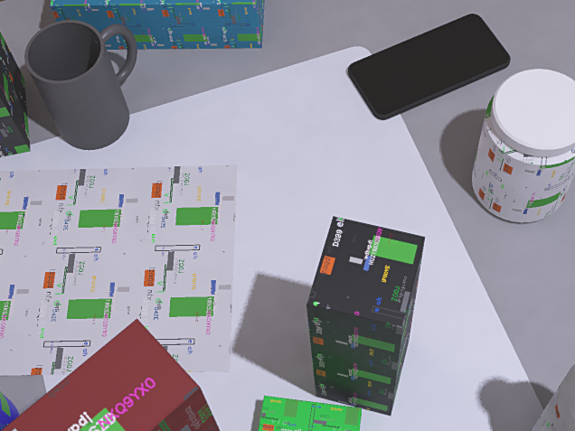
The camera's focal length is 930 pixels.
Please tell me the depth of pixel <8, 249> as seen from the camera.
Answer:
87 cm
Tell which is farther away: the box located at <362, 313> or pixel <41, 265>.
Answer:
Pixel <41, 265>
Compute the depth of the mug located at <89, 96> in camera coordinates.
Answer:
85 cm
